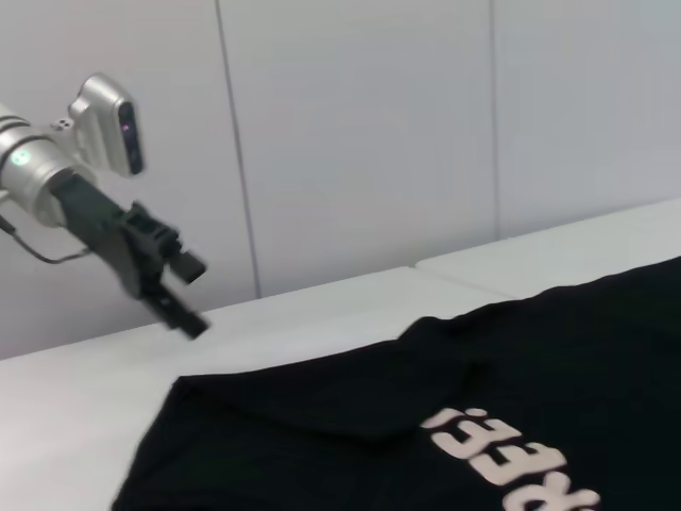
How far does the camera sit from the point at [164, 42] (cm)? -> 78.7 centimetres
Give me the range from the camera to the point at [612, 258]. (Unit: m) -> 0.842 metres
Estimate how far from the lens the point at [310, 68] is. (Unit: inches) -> 33.8 inches
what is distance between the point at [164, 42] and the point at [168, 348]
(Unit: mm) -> 373 millimetres
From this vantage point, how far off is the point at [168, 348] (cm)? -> 68.5 centimetres
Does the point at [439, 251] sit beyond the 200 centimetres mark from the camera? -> No
